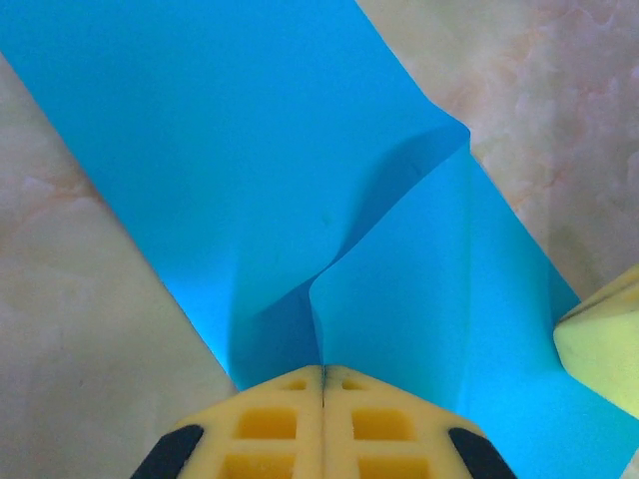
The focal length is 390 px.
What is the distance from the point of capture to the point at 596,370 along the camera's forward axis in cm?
10.3

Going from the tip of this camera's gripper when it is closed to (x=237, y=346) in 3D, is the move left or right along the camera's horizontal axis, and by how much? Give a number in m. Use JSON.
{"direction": "left", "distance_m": 0.021}

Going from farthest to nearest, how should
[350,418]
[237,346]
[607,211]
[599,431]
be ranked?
[607,211] > [599,431] > [237,346] > [350,418]

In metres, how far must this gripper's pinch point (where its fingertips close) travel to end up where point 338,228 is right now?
0.035

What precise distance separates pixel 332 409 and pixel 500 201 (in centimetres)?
8.9

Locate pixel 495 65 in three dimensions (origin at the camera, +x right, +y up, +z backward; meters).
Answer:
(0.064, 0.063, -0.141)

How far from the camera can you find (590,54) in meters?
0.157

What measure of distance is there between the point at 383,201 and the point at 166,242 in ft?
0.195

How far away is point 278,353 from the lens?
9.5 centimetres

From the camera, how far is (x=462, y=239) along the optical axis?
115 mm

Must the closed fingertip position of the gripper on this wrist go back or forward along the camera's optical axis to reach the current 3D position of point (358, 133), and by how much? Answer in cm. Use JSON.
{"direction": "forward", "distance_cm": 2.0}

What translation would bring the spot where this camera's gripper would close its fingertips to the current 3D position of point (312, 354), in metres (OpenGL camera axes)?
(-0.003, 0.001, -0.002)

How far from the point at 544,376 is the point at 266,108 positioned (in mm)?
112

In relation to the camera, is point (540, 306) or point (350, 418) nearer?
point (350, 418)

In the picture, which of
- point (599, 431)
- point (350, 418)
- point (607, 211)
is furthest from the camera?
point (607, 211)

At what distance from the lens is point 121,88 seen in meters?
0.100

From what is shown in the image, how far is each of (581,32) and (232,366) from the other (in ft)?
0.602

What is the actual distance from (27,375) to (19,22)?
85 millimetres

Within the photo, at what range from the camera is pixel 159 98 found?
102 mm

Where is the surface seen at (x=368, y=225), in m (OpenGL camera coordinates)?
(0.014, 0.004, -0.109)

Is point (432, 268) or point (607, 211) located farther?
point (607, 211)

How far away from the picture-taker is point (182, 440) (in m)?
0.061

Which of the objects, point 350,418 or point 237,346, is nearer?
point 350,418

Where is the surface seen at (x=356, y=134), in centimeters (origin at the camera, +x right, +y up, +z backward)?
(1.1, 3.1, -11.5)

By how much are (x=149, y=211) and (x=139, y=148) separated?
0.65 inches

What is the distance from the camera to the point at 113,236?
9.3cm

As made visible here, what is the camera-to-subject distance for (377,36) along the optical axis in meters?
0.126
